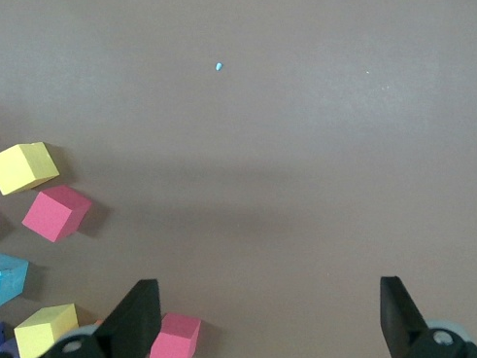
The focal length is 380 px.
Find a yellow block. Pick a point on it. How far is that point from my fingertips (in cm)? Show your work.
Where the fingertips would meet: pixel (270, 282), depth ≈ 16.4 cm
Yellow block: pixel (24, 165), depth ≈ 58.0 cm
Forward = object depth - fingertip depth = 58.0 - 16.4 = 41.6 cm
Right of the fingertips ≈ -41.1 cm
Down from the fingertips ≈ -2.8 cm
Distance = √(forward² + right² + down²) = √(41.6² + (-41.1)² + (-2.8)²) = 58.5 cm
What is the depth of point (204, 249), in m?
0.64
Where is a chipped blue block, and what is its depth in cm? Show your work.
Pixel: (5, 270)
Edges: (5, 255), (5, 303)
Size in the image = 303 - 255 = 48 px
Real size ≈ 7.7 cm
Distance = focal length · real size / size in the image = 380 · 7.7 / 48 = 61.0 cm
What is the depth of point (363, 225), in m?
0.63
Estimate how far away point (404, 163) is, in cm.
62.1
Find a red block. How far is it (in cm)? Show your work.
Pixel: (56, 212)
Edges: (43, 235), (71, 188)
Size in the image = √((71 - 43)² + (235 - 188)²) = 55 px
Real size ≈ 8.4 cm
Distance = focal length · real size / size in the image = 380 · 8.4 / 55 = 58.0 cm
